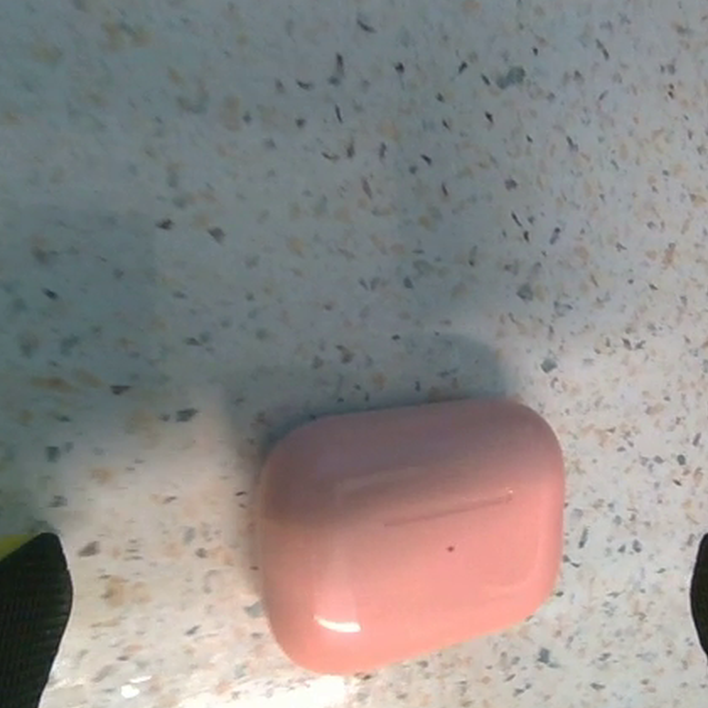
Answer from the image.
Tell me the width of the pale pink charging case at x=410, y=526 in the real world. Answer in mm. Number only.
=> 56
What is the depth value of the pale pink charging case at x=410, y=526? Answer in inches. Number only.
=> 4.3
